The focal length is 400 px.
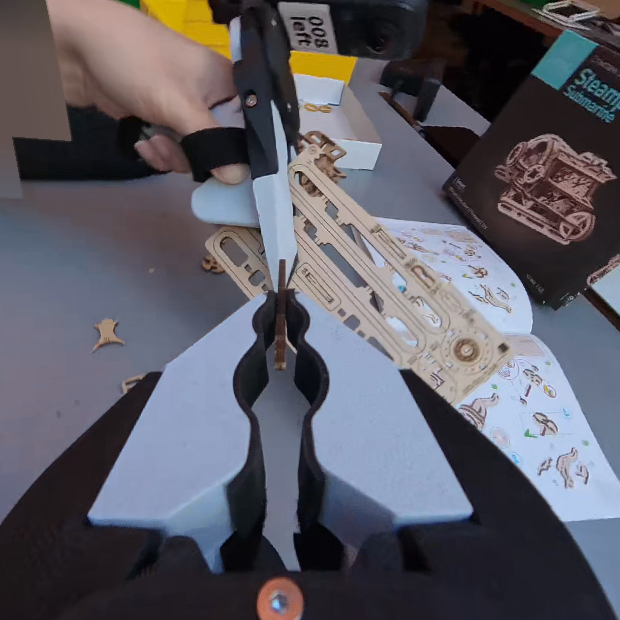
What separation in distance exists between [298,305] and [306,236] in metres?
0.120

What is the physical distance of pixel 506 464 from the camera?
74mm

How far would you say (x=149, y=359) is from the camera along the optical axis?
25.9 cm

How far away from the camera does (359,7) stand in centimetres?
22.1

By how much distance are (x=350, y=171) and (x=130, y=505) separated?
1.571 feet

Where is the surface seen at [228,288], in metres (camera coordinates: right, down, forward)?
(-0.067, -0.017, 0.318)

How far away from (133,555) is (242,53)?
0.225m

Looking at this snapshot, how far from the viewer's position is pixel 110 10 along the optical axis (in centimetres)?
21.5

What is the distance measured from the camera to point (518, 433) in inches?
11.27

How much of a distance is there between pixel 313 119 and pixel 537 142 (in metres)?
0.288

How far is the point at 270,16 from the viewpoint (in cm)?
22.4

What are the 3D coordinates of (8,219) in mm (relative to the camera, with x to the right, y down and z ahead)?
(-247, -73, 314)

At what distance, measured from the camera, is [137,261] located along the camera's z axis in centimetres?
31.5

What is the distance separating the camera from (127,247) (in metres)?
0.323

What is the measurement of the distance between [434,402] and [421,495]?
24mm

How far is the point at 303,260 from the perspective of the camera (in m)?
0.233

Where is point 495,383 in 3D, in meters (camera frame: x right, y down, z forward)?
(0.140, 0.057, 0.308)

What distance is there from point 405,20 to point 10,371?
0.302 m
